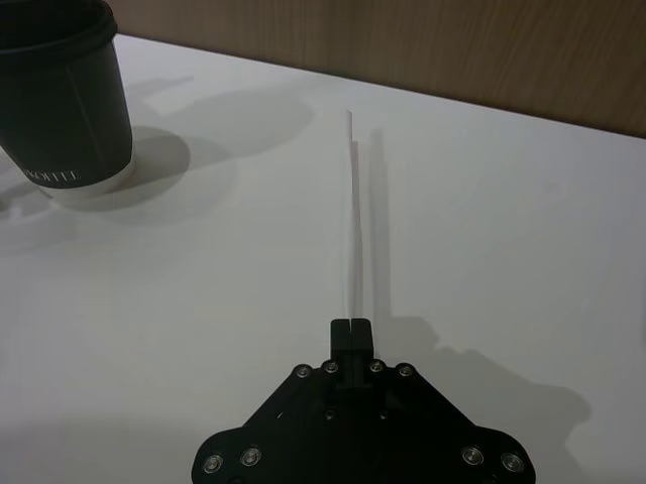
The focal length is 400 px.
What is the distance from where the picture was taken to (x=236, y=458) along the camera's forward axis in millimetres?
103

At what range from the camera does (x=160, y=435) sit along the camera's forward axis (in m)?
0.161

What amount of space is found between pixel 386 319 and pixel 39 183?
0.216 meters

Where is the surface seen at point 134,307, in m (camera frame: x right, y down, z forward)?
(-0.096, 0.033, 0.200)

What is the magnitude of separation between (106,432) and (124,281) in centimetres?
7.6

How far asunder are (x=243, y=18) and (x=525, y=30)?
24.4 cm

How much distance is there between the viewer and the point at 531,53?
31.3 centimetres

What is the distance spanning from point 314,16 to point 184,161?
7.15 inches

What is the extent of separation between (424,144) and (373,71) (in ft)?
0.345

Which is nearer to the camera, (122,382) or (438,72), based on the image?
(122,382)

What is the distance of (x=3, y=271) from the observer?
208mm

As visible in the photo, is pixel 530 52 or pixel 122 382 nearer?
pixel 122 382

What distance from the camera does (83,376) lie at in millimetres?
175

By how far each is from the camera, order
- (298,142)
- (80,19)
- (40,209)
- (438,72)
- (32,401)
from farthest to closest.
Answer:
1. (438,72)
2. (298,142)
3. (40,209)
4. (80,19)
5. (32,401)

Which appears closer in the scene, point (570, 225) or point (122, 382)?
point (122, 382)

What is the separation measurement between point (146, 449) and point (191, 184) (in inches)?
6.34

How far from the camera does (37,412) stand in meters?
0.165

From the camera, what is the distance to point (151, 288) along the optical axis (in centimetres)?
20.7

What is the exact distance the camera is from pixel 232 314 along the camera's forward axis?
200 millimetres

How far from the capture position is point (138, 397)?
0.560 ft

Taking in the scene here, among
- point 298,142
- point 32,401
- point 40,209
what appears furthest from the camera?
point 298,142

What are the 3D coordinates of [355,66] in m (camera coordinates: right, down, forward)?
(0.029, -0.163, 0.366)

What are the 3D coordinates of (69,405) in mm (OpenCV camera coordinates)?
(-109, 70, 167)
